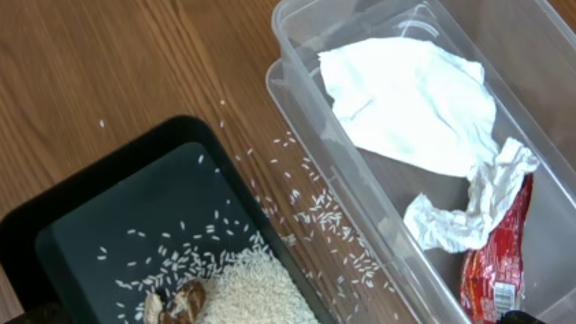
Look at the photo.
Operator: What distance is point (x=43, y=2) from the camera at (inches)?
Robot: Approximately 17.1 in.
Operator: Can you tell how far point (x=204, y=69) is from the camera (inches)?
Robot: Approximately 16.6 in.
Operator: how far away is point (x=130, y=119) from the camera in this shot
(in inches)
Robot: Approximately 15.9 in.
